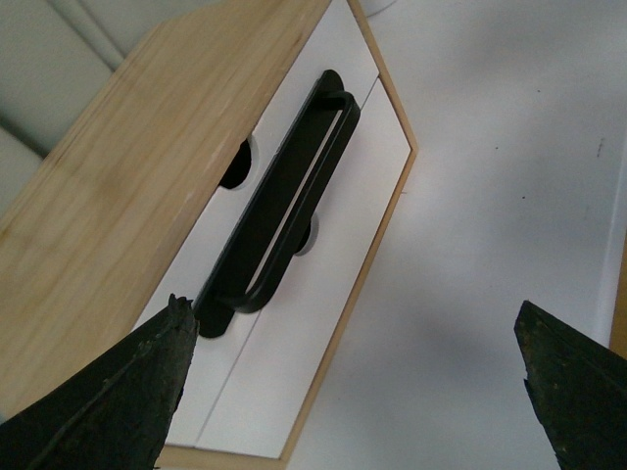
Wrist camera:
(1) Tell me how to nudge the arm so it's aiming right at the drawer at <299, 104>.
Solution: 2 centimeters left; 1 centimeter up
(2) How much does the wrist need to advance for the fingertips to be even with the drawer at <299, 104>?
Solution: About 20 centimeters
